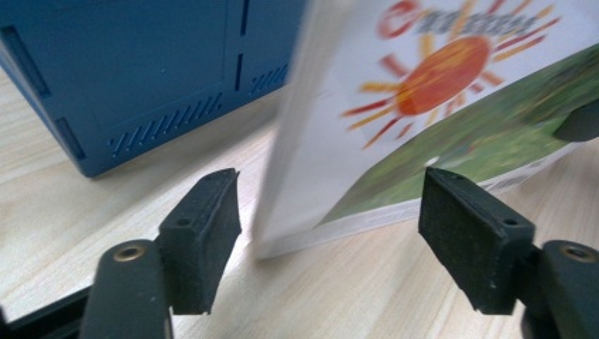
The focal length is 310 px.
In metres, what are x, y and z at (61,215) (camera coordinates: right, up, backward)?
(-0.103, -0.020, -0.132)

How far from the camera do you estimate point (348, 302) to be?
14.2 centimetres

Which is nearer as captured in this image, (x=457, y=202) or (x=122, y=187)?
(x=457, y=202)

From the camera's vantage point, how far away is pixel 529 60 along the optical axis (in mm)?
93

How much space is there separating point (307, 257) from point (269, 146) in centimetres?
6.9

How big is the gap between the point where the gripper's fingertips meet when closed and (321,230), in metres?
0.041

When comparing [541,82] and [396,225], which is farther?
[396,225]

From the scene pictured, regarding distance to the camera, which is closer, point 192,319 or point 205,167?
point 192,319

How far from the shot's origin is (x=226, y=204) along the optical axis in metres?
0.086

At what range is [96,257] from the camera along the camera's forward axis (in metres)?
0.126

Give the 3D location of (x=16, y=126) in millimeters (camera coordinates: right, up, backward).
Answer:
(-138, 21, -148)

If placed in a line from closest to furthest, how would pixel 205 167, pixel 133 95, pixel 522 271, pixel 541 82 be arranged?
pixel 522 271, pixel 541 82, pixel 133 95, pixel 205 167

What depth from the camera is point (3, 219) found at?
4.94 inches

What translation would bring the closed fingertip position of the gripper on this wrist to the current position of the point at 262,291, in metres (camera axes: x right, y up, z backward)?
(-0.026, -0.047, -0.022)

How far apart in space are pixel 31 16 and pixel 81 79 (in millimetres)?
25

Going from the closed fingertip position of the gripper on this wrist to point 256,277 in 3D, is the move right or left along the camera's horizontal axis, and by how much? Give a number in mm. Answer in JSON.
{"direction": "left", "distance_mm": 29}

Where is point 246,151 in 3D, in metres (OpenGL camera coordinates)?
(-0.030, 0.010, -0.174)

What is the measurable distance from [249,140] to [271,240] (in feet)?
0.221

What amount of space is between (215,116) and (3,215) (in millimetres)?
103

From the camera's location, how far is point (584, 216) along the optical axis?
218 millimetres

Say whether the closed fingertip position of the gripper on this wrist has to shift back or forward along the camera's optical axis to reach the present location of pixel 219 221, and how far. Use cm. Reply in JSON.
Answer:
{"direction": "back", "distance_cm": 3.3}

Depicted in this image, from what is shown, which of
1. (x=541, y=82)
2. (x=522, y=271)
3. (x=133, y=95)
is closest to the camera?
(x=522, y=271)

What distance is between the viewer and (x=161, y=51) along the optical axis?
12.1 cm

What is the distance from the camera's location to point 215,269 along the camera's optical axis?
0.079 m

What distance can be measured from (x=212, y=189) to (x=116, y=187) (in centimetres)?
8.6

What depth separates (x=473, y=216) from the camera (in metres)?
0.069
